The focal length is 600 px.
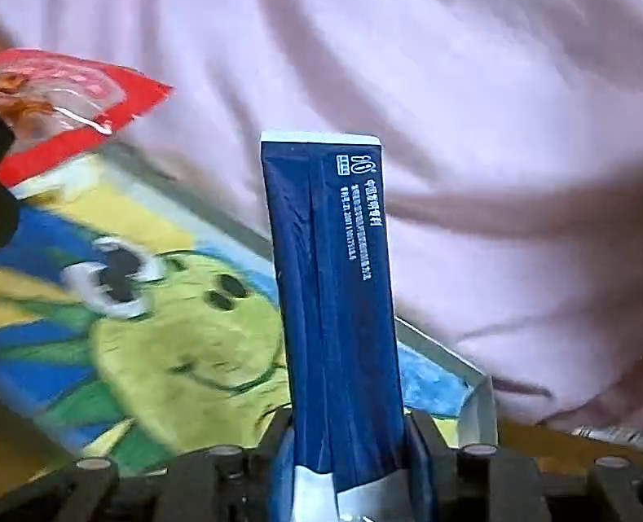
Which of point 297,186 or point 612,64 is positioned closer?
point 297,186

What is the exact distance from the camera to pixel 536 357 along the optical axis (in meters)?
0.410

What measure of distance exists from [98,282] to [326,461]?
25.3 cm

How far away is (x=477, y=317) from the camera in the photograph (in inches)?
16.34

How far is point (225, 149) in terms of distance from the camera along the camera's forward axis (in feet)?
1.364

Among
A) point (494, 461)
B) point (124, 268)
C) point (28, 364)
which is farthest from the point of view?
point (124, 268)

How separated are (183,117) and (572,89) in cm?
29.5

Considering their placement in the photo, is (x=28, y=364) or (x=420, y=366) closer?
(x=28, y=364)

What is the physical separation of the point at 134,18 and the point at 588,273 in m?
0.397

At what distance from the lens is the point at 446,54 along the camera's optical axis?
42.4 centimetres

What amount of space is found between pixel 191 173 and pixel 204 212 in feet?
0.098

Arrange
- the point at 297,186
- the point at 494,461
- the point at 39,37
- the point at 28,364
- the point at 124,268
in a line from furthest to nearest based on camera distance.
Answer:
the point at 39,37
the point at 124,268
the point at 28,364
the point at 297,186
the point at 494,461

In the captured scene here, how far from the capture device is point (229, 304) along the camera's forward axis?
38.6 centimetres

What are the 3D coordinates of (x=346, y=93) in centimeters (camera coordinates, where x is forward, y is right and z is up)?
(41.5, 1.7, 11.8)

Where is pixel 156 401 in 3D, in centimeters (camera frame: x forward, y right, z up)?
(27.9, -8.0, -6.7)

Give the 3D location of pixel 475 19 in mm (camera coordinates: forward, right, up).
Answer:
(429, 117, 187)

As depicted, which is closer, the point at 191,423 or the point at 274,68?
the point at 191,423

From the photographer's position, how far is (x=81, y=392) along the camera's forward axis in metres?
0.258

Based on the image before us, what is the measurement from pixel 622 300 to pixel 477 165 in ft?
0.536

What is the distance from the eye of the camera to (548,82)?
430 mm

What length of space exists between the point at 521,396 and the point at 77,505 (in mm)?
380

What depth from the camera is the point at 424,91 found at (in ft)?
1.364

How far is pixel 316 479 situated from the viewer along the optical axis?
0.406 feet
